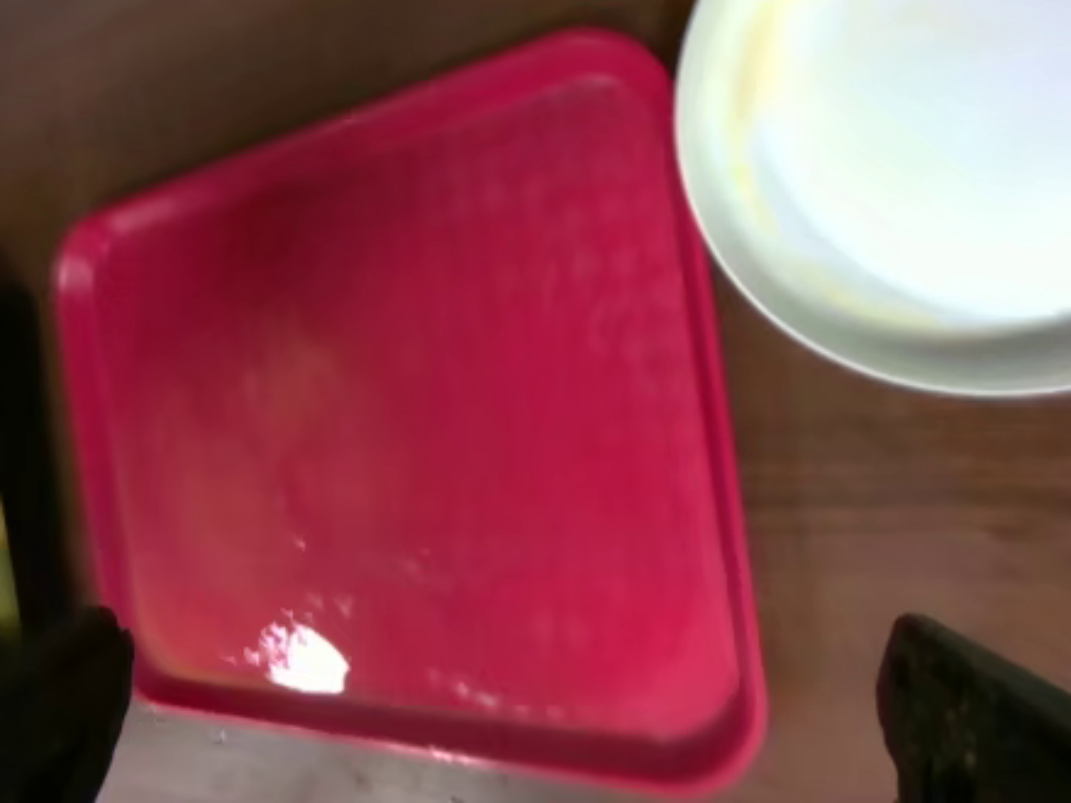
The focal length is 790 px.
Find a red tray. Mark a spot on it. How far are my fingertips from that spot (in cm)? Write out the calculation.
Where the fingertips would meet: pixel (498, 651), depth ≈ 9.5 cm
Red tray: pixel (386, 318), depth ≈ 38.6 cm
Forward = object depth − fingertip depth = 38.6 − 9.5 = 29.1 cm
Right of the fingertips ≈ -5.5 cm
Down from the fingertips ≈ -5.5 cm
Distance = √(forward² + right² + down²) = √(29.1² + (-5.5)² + (-5.5)²) = 30.1 cm
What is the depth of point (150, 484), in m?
0.490
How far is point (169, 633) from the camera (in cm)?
49.0
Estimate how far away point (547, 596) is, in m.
0.348
